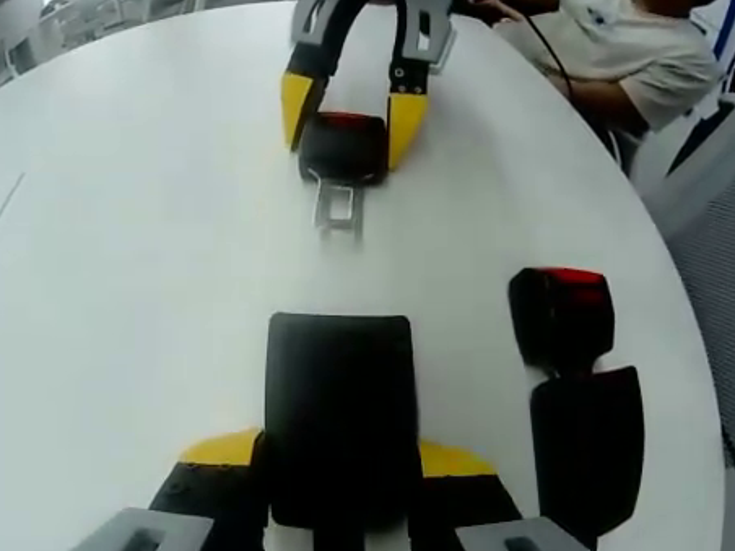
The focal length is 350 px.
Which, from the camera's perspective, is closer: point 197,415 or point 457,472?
point 457,472

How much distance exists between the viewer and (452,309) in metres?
0.160

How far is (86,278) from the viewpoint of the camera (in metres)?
0.143

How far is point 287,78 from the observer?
185mm

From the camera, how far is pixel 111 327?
132 mm

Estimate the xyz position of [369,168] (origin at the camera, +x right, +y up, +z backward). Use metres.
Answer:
(0.002, 0.060, -0.186)

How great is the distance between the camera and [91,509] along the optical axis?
0.086 metres

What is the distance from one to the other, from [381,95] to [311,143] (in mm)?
116

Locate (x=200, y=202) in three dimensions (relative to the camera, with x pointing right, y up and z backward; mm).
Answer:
(-95, 43, -178)

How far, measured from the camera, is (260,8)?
16.01 inches

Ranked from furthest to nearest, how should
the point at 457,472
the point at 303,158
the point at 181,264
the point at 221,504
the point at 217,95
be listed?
the point at 217,95
the point at 303,158
the point at 181,264
the point at 457,472
the point at 221,504

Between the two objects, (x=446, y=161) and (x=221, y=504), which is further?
(x=446, y=161)

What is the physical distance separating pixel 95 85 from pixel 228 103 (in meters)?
0.229

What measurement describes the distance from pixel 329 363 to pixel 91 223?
0.181m

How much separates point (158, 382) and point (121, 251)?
83 mm

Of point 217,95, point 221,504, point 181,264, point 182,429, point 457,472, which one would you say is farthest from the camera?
point 217,95

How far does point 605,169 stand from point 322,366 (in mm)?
310

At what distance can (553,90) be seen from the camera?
1.096 ft

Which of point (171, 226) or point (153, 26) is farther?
point (153, 26)

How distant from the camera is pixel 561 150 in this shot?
0.254 m

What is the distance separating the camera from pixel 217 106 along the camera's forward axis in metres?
0.233

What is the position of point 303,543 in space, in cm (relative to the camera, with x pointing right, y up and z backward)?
(-2.1, -10.2, -9.9)
